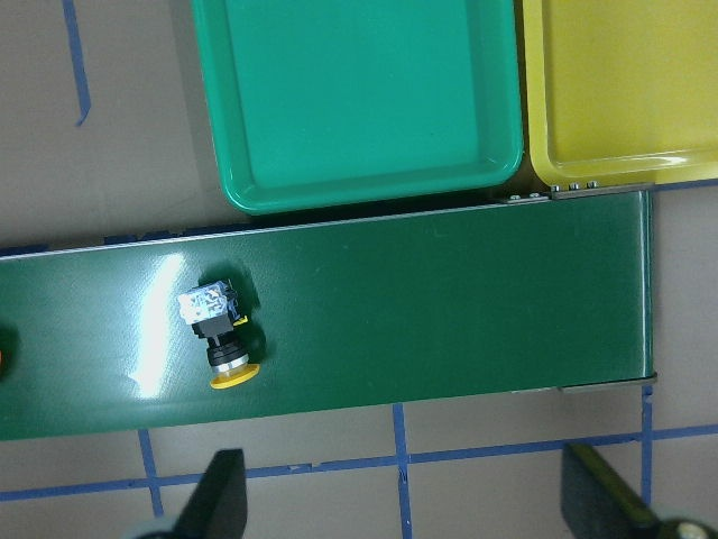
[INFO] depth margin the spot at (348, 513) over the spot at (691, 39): 0.081m
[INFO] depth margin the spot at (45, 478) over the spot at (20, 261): 0.110m
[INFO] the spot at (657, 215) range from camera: 0.466m
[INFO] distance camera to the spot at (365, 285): 0.407m
